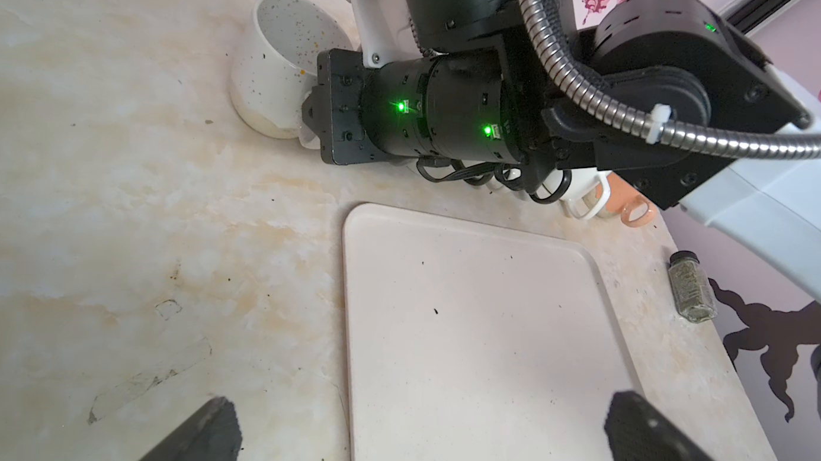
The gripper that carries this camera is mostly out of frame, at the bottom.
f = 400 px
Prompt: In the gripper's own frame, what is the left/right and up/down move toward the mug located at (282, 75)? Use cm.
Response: Go 10.6 cm left and 2.6 cm up.

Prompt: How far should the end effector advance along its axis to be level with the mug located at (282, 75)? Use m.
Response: The mug located at (282, 75) is 0.261 m ahead.

